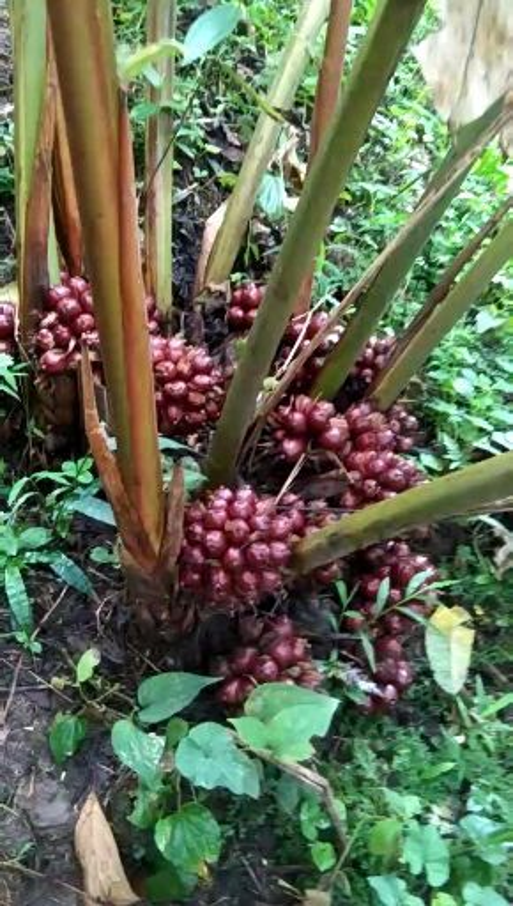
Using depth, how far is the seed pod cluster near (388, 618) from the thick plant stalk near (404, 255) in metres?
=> 0.38
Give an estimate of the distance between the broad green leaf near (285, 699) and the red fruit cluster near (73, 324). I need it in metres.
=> 0.49
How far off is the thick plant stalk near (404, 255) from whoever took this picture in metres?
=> 1.79
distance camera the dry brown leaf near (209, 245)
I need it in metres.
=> 2.13
